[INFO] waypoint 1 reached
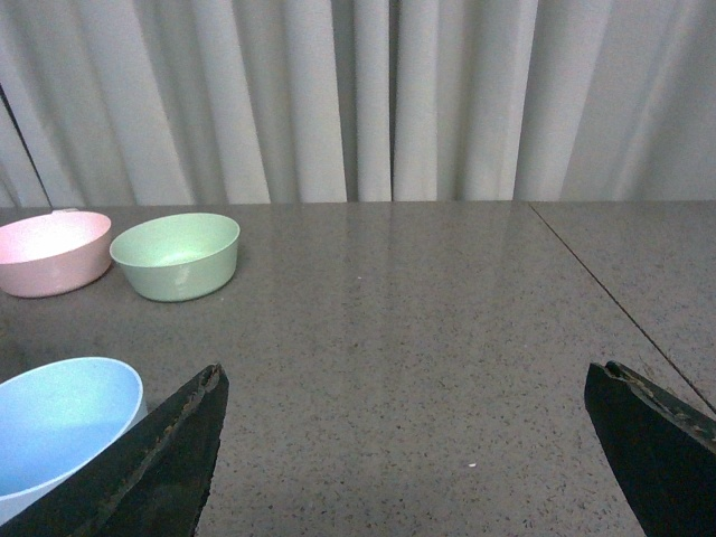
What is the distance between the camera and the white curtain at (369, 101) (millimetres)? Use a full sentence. Looking through the camera, the white curtain at (369, 101) is about 568 mm away.
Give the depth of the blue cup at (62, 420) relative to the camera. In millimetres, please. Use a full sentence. The blue cup at (62, 420) is at a depth of 224 mm.
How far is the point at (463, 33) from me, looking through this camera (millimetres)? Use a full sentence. The range from the camera to the point at (463, 33) is 545 mm.
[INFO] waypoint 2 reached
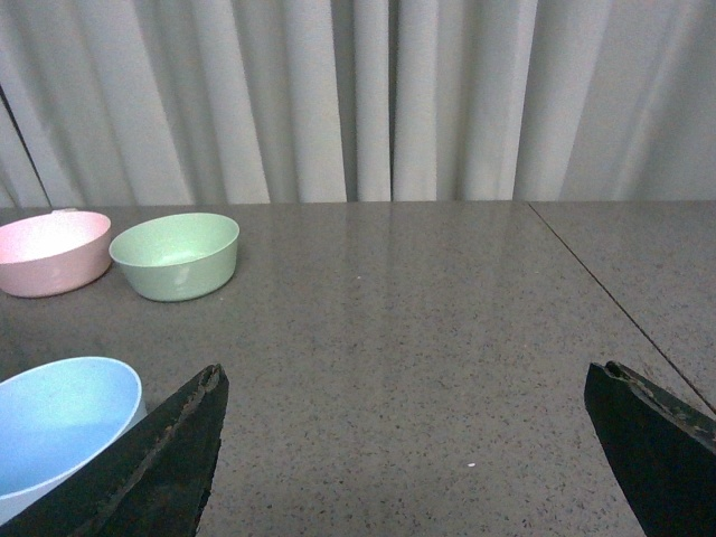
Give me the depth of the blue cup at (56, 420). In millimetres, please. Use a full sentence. From where the picture was taken, the blue cup at (56, 420) is about 223 mm away.
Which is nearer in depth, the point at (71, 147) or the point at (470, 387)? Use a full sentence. When the point at (71, 147) and the point at (470, 387) are compared by distance to the camera, the closer is the point at (470, 387).
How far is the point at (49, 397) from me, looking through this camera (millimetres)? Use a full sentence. The scene depth at the point at (49, 397) is 219 mm.
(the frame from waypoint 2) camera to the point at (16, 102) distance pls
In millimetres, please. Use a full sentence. The camera sees the point at (16, 102) at a depth of 564 mm.
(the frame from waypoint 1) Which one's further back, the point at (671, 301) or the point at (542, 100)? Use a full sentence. Seen from the camera, of the point at (671, 301) and the point at (542, 100) the further one is the point at (542, 100).
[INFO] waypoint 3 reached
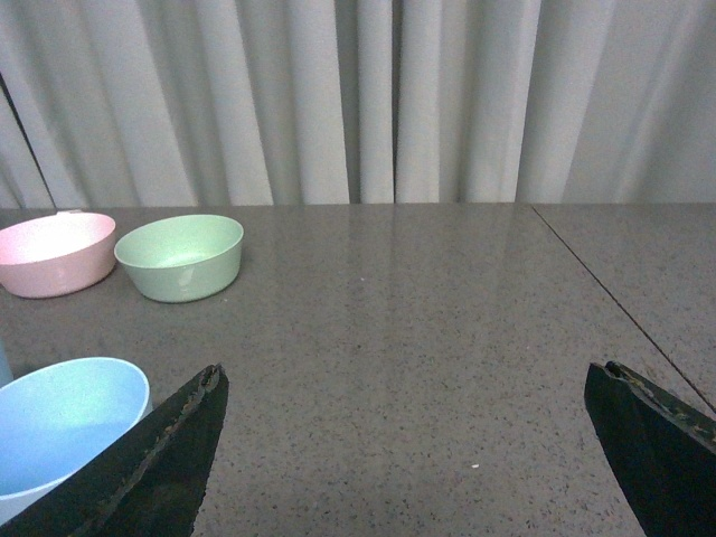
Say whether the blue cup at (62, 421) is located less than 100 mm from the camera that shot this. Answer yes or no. No
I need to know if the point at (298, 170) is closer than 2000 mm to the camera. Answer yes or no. Yes
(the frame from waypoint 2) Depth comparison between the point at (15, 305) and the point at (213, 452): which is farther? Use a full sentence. Between the point at (15, 305) and the point at (213, 452), the more distant from the lens is the point at (15, 305).
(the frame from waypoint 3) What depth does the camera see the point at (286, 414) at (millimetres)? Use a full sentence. The distance from the camera to the point at (286, 414) is 292 mm.
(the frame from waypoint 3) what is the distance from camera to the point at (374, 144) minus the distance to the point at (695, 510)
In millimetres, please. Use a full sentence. The difference in camera distance, the point at (374, 144) minus the point at (695, 510), is 529 mm.
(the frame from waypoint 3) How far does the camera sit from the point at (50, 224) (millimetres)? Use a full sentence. The camera sees the point at (50, 224) at a depth of 477 mm.
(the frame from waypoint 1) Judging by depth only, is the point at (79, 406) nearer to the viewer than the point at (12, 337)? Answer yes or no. Yes
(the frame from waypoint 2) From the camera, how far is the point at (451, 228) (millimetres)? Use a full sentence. The distance between the lens and the point at (451, 228) is 550 mm.
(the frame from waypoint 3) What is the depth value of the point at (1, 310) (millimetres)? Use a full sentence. The estimated depth of the point at (1, 310) from the camera is 405 mm.
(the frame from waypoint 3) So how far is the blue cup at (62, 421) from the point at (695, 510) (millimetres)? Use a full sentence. As the crow flies, the blue cup at (62, 421) to the point at (695, 510) is 258 mm.
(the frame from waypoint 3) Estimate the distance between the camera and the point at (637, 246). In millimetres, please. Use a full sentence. The distance between the camera and the point at (637, 246) comes out to 508 mm.
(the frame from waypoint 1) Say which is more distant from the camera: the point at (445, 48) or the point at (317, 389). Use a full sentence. Seen from the camera, of the point at (445, 48) and the point at (317, 389) the further one is the point at (445, 48).
